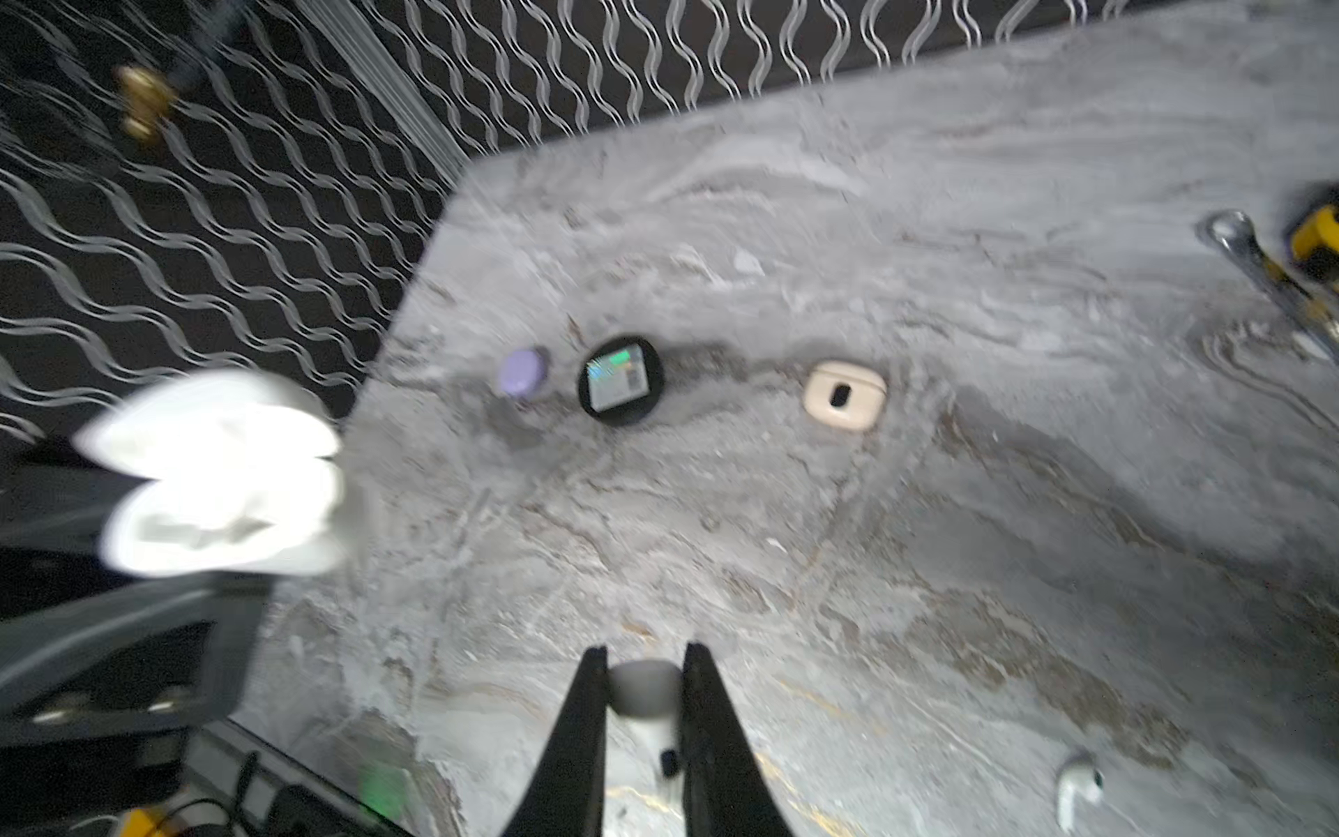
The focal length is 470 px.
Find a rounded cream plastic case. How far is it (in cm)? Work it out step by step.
Location: (844, 390)
Endpoints: (834, 426), (854, 365)
Apparent size = sqrt((854 - 834)^2 + (426 - 365)^2) = 64 px
Actual size ≈ 4.5 cm
Distance from the camera = focal length * actual size / apparent size = 470 * 4.5 / 64 = 33.0 cm
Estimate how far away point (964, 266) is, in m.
0.375
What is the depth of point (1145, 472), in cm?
28.1
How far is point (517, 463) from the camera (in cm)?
45.6
